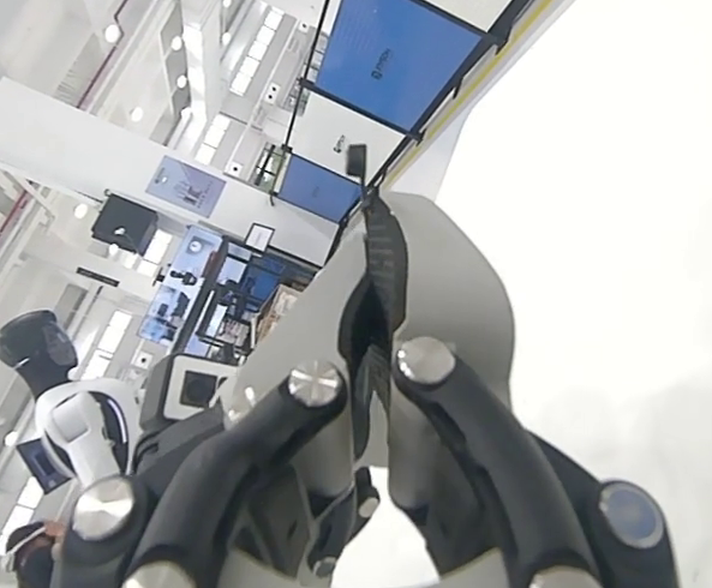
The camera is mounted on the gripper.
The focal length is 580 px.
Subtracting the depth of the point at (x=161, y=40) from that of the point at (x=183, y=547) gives -20.1 feet.
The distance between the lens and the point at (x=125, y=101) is 20.2 feet.
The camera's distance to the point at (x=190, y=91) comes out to 21.1 feet.
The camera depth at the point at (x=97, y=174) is 14.1 feet.
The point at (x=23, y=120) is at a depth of 13.6 feet.
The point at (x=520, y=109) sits 1.7 feet from the camera.
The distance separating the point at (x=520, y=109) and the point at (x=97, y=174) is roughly 14.6 feet.
